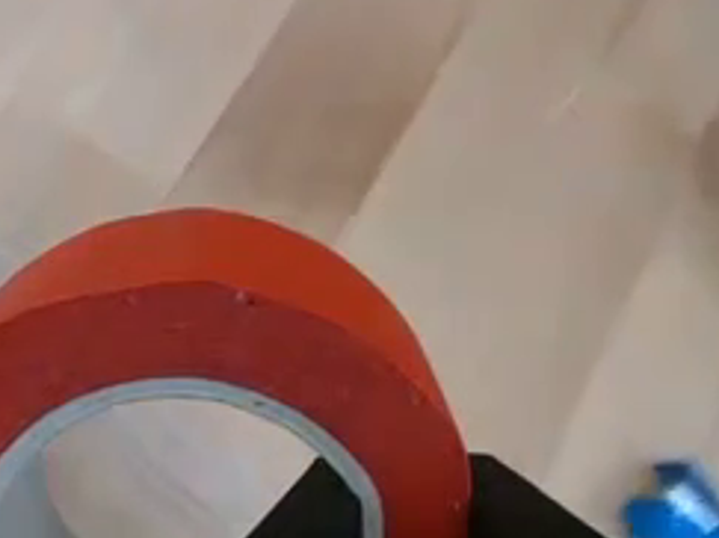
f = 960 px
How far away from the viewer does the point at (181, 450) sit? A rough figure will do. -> approximately 25 cm
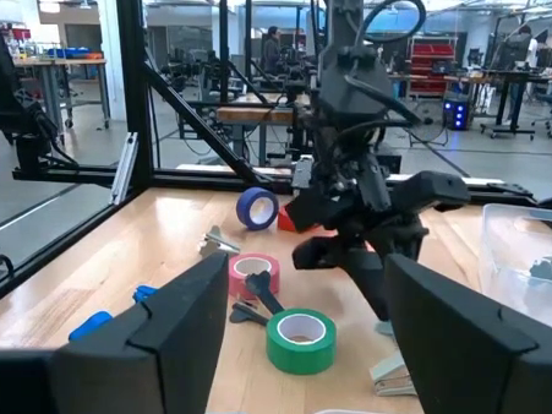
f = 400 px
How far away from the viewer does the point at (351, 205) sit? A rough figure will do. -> approximately 37 cm
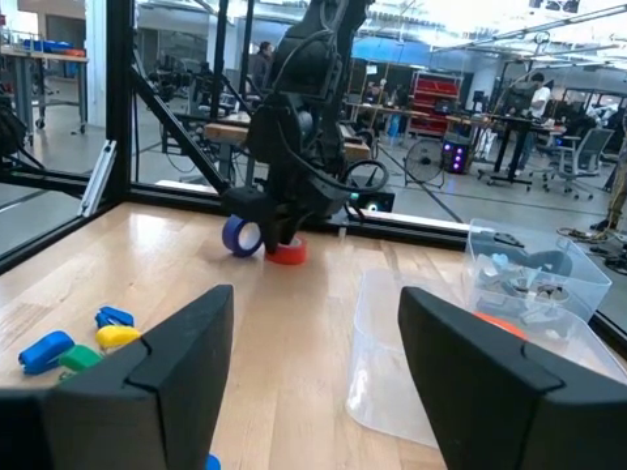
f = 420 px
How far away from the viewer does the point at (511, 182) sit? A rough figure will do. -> approximately 504 cm
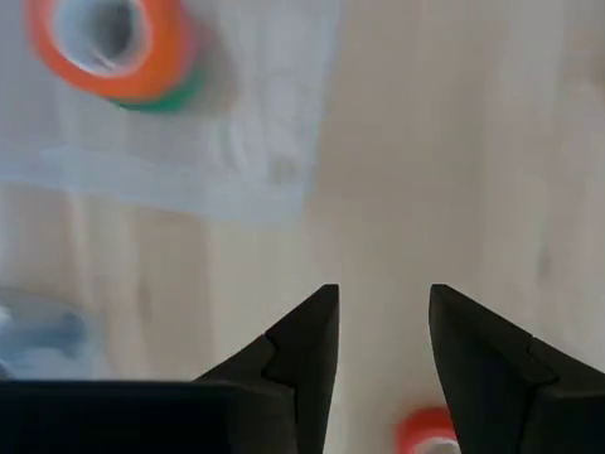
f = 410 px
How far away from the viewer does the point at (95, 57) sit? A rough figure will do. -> approximately 21 cm
